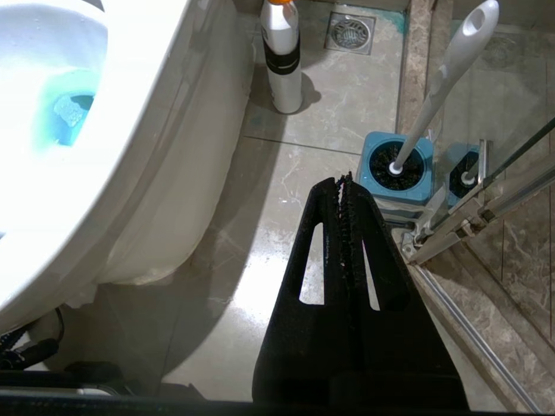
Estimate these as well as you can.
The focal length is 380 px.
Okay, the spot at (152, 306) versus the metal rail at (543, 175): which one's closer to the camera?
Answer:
The metal rail at (543, 175)
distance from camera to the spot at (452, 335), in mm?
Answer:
Roughly 592 mm
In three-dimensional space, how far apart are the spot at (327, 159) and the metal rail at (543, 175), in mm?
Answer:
Roughly 484 mm
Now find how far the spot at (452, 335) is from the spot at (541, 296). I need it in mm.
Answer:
Roughly 171 mm
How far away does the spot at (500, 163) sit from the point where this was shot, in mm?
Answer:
Roughly 326 mm
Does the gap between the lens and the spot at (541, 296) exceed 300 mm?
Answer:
Yes
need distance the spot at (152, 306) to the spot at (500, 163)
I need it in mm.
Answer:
Roughly 578 mm
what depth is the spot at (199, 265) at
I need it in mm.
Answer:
Roughly 689 mm
